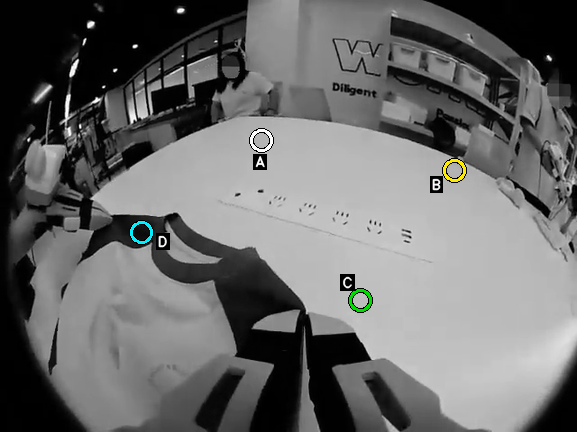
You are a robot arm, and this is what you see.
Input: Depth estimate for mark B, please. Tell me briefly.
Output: Close to 42.1 centimetres.
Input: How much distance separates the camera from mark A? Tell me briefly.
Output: Looks like 45.8 centimetres.
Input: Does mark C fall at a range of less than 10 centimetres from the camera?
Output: no
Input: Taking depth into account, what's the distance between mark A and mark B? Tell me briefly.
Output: Looks like 58.3 centimetres.
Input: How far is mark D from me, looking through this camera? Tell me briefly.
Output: Looks like 18.4 centimetres.
